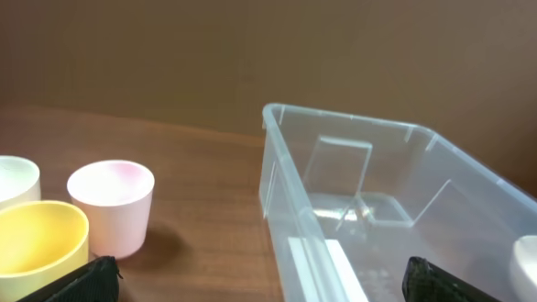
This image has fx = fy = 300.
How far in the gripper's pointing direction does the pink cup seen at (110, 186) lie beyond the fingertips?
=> 20.7 centimetres.
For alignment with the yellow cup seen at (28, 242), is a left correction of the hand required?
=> Yes.
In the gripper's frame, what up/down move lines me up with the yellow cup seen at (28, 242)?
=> Down: 9.6 centimetres.
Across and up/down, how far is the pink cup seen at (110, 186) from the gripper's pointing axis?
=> Left: 16.5 centimetres; down: 8.9 centimetres.
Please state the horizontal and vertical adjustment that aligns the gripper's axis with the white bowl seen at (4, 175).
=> Left: 24.8 centimetres; down: 6.0 centimetres.
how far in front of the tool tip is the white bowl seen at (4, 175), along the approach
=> 17.8 centimetres.
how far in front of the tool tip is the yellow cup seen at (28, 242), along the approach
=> 12.4 centimetres.
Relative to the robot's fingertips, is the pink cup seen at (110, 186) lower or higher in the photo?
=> Higher.
